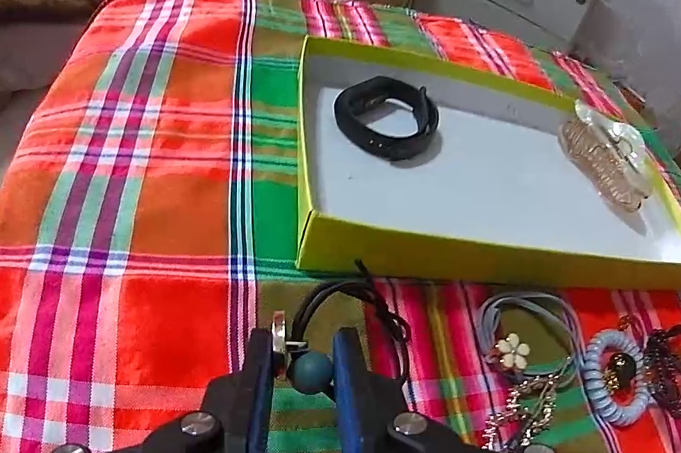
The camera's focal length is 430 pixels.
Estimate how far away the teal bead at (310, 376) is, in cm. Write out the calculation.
Actual size ≈ 1.3 cm
Opposite edges: (310, 349), (310, 394)
Size in pixels = 394 - 349 = 45 px
Depth = focal length · actual size / size in pixels = 430 · 1.3 / 45 = 12.4 cm
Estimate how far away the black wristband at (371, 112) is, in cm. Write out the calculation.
Actual size ≈ 5.8 cm
Opposite edges: (334, 101), (434, 133)
Size in pixels = √((434 - 334)² + (133 - 101)²) = 105 px
Depth = focal length · actual size / size in pixels = 430 · 5.8 / 105 = 23.8 cm
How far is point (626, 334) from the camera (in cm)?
18.5
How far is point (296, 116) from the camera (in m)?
0.239
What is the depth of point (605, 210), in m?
0.243
